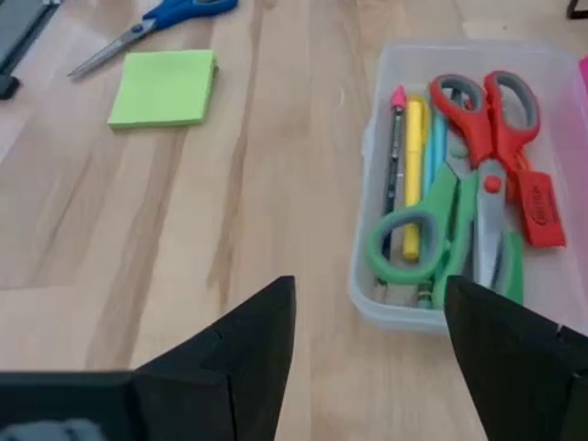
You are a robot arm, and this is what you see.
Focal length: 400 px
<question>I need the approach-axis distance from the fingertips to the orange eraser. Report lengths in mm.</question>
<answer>111 millimetres.</answer>
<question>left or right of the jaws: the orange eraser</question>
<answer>I'm going with right.</answer>
